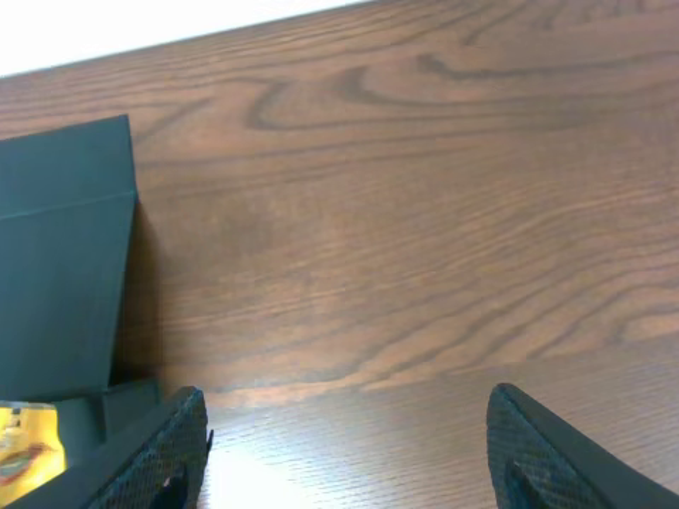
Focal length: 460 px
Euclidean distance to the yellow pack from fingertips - 329 millimeters
